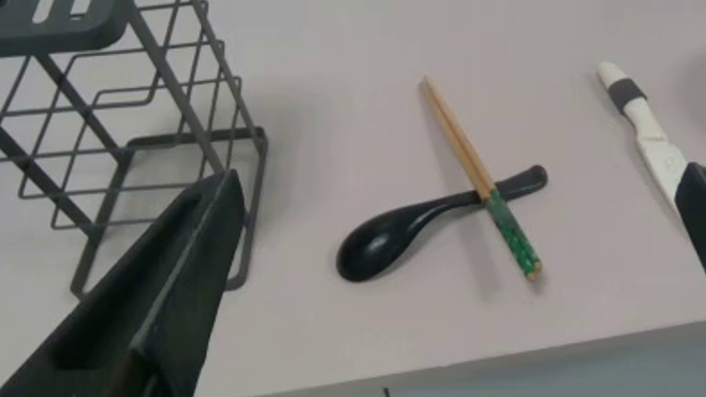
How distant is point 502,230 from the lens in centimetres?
37.1

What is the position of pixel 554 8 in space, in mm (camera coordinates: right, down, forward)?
(207, -195, 586)

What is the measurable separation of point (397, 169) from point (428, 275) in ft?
0.34

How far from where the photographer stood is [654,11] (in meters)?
0.56

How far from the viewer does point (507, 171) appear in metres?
0.44

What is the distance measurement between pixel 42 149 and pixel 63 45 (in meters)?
0.29

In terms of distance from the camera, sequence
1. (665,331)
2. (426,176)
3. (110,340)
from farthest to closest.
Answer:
(426,176), (665,331), (110,340)

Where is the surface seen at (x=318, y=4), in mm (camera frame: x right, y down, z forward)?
(-34, -208, 644)

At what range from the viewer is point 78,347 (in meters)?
0.09

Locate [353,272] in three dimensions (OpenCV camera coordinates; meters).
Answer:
(0.001, 0.048, 0.387)

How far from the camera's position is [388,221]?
389 mm

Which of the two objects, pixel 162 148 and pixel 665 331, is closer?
pixel 665 331

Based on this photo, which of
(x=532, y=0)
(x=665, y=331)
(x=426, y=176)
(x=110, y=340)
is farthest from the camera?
(x=532, y=0)

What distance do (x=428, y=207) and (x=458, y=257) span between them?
4.0 cm

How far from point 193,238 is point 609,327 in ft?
1.01

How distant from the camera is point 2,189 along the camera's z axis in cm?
51.4

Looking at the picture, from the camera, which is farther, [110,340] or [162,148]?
[162,148]

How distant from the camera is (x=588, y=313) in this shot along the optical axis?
1.150 ft

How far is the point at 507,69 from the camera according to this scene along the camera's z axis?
20.70 inches

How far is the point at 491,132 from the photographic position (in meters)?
0.47

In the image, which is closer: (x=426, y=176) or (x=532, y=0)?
(x=426, y=176)

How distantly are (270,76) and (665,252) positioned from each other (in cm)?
37.5

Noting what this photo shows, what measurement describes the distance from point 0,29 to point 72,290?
0.663ft
